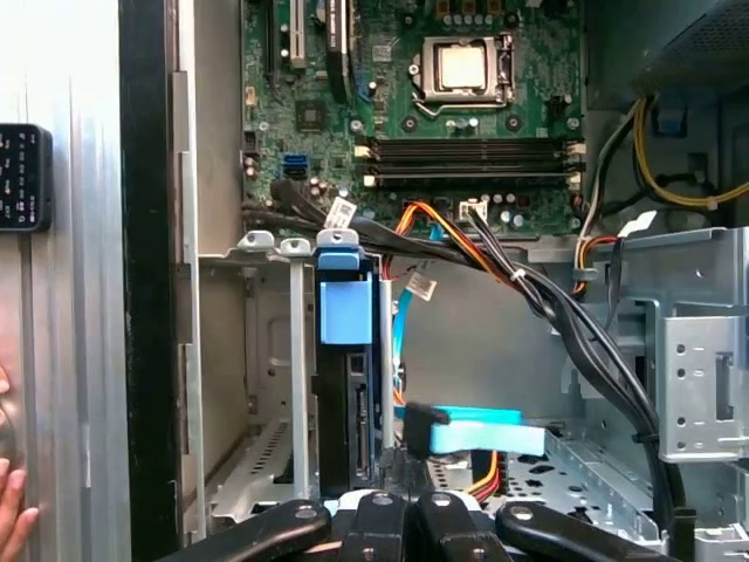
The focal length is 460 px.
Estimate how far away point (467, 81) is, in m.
0.326
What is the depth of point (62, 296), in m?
0.349
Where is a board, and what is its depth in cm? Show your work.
Pixel: (293, 111)
Opposite edges: (244, 117), (582, 117)
Size in the image = 582 − 244 = 338 px
Physical size ≈ 24.3 cm
Distance from the camera = focal length × physical size / size in the image = 460 × 24.3 / 338 = 33.1 cm
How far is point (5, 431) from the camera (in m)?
0.349
